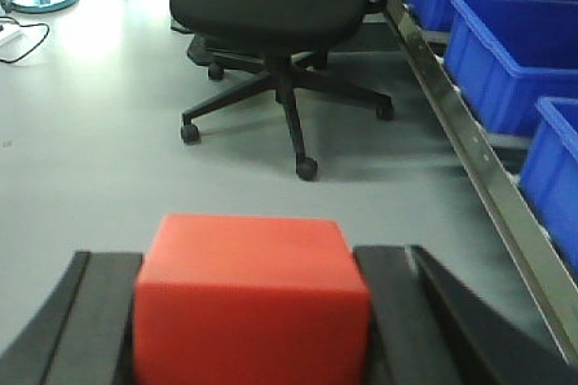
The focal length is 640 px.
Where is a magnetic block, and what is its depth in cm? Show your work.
Position in the image: (254, 305)
Edges: (135, 331), (366, 331)
Span in the image = 366 − 135 = 231 px
Actual span ≈ 3.2 cm
Depth = focal length × actual span ÷ span in the image = 640 × 3.2 ÷ 231 = 8.9 cm
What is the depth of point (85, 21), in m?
2.538
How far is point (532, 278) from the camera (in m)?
1.001
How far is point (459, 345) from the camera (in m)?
0.081
